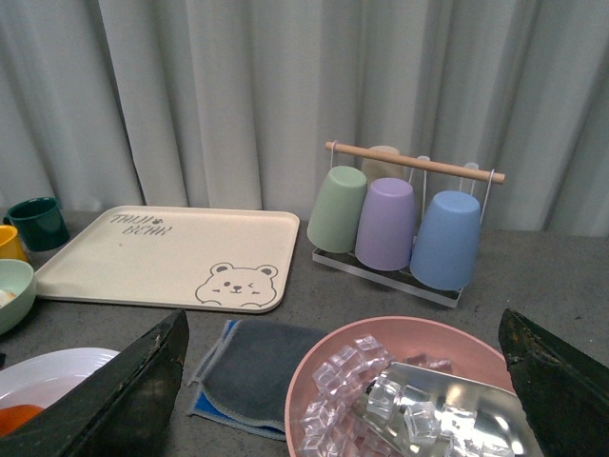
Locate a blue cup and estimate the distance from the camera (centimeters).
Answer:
[445, 238], 43.7 centimeters

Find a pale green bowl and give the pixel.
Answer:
(15, 291)

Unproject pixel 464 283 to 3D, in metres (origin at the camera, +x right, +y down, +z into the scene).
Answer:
(0.198, 0.062, 0.468)

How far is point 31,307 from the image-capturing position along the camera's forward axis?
52.5 cm

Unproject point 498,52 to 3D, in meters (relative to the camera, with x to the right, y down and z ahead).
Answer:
(0.284, -0.266, 0.553)

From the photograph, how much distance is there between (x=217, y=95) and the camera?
603 millimetres

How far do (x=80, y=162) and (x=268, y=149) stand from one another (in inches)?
14.53

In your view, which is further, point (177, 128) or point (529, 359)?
point (177, 128)

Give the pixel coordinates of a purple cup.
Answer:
[386,224]

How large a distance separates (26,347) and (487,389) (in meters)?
0.516

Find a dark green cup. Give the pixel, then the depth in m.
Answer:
(37, 220), 0.624 m

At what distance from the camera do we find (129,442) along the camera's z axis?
0.237 feet

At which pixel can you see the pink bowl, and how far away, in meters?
(305, 380), 0.318 meters

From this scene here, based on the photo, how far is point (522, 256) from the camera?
62.3 cm

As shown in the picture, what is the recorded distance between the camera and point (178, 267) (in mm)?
600

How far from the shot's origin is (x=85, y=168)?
0.722 meters

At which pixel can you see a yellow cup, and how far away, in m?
(7,242), 0.556 m

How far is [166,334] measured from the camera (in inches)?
3.35

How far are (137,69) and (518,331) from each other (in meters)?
0.649

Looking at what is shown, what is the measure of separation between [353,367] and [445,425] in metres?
0.085

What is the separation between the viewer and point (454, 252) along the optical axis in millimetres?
441

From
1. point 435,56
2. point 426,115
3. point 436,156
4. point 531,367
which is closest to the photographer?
point 531,367
